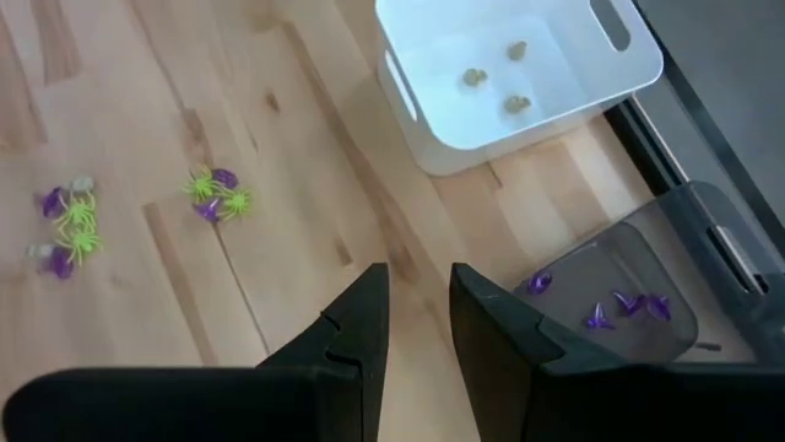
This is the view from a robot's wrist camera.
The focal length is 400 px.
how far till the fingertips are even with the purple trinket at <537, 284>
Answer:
Around 19 centimeters
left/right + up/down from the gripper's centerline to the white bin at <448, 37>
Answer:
4 centimeters to the right; 8 centimeters up
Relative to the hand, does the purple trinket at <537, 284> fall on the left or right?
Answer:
Right
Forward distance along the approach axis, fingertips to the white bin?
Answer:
Around 31 centimeters
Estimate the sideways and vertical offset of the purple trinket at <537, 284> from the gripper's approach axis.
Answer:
11 centimeters to the right; 11 centimeters down
